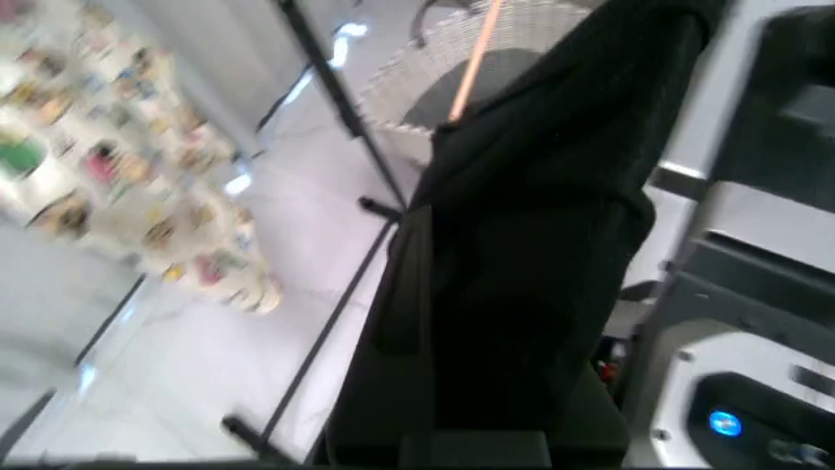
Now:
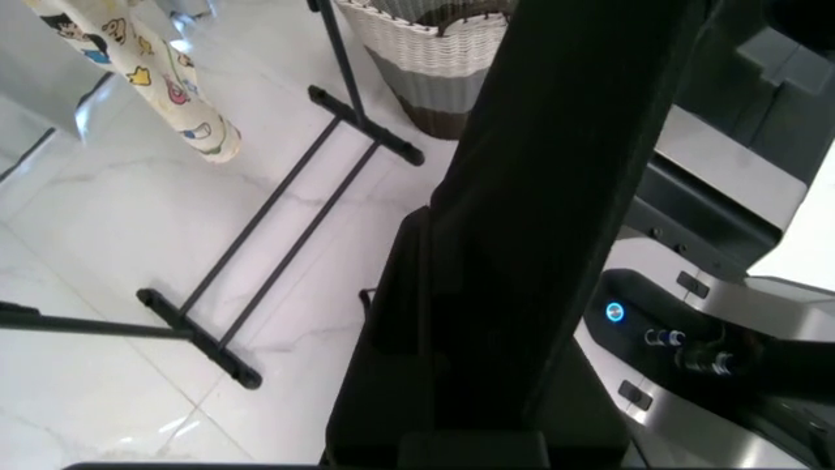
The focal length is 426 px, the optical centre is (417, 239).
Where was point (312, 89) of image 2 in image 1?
[362, 200]
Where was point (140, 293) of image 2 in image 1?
[225, 419]
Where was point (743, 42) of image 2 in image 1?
[788, 103]
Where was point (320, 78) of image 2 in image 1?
[368, 189]
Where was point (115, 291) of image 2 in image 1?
[203, 421]
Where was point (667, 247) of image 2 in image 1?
[767, 338]
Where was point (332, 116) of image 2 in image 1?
[383, 222]
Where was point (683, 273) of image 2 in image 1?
[797, 368]
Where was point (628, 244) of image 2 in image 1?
[719, 342]
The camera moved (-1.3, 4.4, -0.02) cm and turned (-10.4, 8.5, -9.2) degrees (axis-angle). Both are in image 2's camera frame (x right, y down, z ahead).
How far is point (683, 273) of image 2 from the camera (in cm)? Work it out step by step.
Match in image 1: (797, 368)
Lens distortion: small
Without the rotation = (797, 368) rotated by (10.4, -8.5, 9.2) degrees = (668, 324)
Disparity in y = 324 - 273 = 51 px
Pixels from centre = 324 - 239 = 85 px
Depth = (focal length × move down - pixels from centre × move ahead) / disparity = (426 × 4.4 - 85 × (-0.02)) / 51 = (1874.4 - (-1.7)) / 51 = 1876.1 / 51 = 36.8 cm
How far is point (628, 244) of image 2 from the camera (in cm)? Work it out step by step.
Match in image 1: (719, 342)
Lens distortion: small
Without the rotation = (719, 342) rotated by (10.4, -8.5, 9.2) degrees = (613, 294)
Disparity in y = 294 - 244 = 50 px
Pixels from centre = 294 - 239 = 55 px
Depth = (focal length × move down - pixels from centre × move ahead) / disparity = (426 × 4.4 - 55 × (-0.02)) / 50 = (1874.4 - (-1.1)) / 50 = 1875.5 / 50 = 37.5 cm
